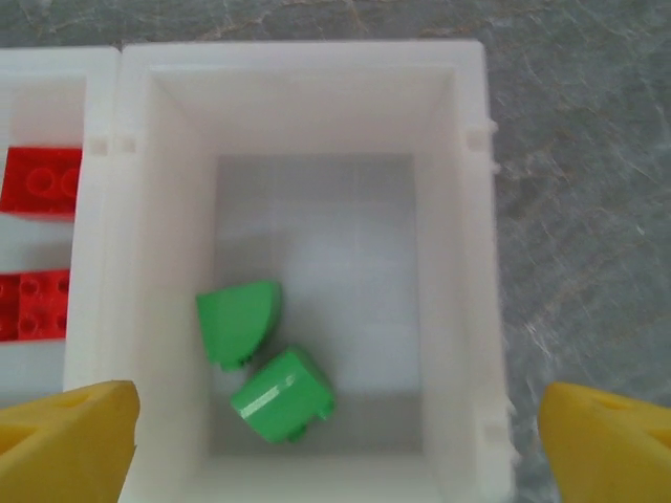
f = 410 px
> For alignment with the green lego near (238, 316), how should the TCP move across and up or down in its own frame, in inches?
It's 1.6 in to the left and 1.0 in down.
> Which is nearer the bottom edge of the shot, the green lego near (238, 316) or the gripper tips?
The gripper tips are closer to the bottom edge than the green lego near (238, 316).
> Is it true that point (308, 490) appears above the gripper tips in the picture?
No.
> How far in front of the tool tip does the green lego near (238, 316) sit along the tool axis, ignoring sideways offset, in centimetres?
Still 6.7 cm.
